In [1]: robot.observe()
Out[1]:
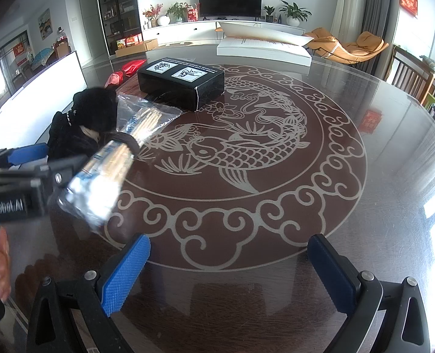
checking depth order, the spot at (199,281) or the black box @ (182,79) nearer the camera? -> spot at (199,281)
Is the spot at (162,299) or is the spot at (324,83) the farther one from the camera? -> spot at (324,83)
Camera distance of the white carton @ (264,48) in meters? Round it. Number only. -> 0.32
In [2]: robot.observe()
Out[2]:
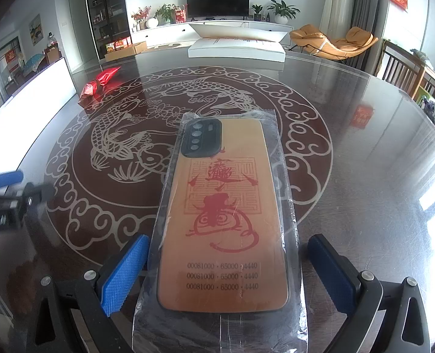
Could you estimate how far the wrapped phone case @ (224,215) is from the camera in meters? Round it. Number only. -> 0.09
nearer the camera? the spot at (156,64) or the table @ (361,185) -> table @ (361,185)
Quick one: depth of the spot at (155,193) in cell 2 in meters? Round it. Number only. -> 0.14
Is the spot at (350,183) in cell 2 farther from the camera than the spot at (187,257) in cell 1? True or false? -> True
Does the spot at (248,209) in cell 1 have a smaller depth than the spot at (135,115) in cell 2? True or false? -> True
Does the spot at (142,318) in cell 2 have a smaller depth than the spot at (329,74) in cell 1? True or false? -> True
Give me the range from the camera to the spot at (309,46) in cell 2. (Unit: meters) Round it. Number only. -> 1.31
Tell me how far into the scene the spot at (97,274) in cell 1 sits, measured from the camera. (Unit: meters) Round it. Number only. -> 0.06
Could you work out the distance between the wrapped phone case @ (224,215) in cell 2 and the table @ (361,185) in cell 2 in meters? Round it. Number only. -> 0.13
